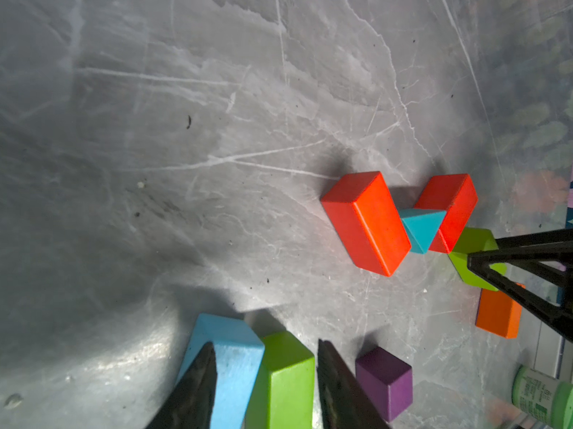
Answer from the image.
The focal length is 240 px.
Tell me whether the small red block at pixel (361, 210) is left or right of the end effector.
To line up with the small red block at pixel (361, 210), the gripper must shift right.
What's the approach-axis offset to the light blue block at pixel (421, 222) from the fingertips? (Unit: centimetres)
Measured along the approach axis, the fingertips are short of the light blue block at pixel (421, 222) by 8.8 cm.
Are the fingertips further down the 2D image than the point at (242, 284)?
Yes.
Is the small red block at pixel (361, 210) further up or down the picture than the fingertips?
The small red block at pixel (361, 210) is further up in the picture.
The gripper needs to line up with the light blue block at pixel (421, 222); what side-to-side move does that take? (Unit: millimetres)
Measured sideways from the fingers, the position of the light blue block at pixel (421, 222) is 103 mm right.
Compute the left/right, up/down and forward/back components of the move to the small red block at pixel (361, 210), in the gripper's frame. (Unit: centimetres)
In the gripper frame, the offset from the fingertips to the small red block at pixel (361, 210) is 5.0 cm right, 2.7 cm up and 6.5 cm forward.
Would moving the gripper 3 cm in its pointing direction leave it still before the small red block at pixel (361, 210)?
yes
